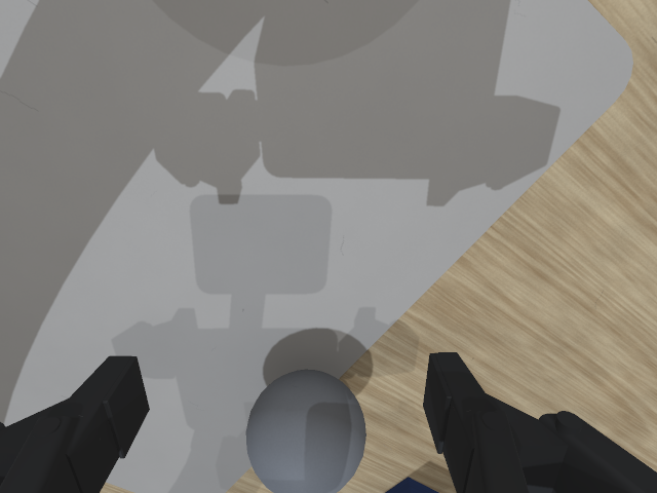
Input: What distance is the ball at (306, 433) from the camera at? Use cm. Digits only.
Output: 16.2
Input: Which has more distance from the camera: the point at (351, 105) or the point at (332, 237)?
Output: point at (332, 237)
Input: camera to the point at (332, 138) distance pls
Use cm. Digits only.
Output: 15.0
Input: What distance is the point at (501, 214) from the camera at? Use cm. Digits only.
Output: 16.5
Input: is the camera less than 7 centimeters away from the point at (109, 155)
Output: No
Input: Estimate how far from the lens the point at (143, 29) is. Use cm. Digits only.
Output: 13.3
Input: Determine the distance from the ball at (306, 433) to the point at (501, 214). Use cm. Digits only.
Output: 12.2
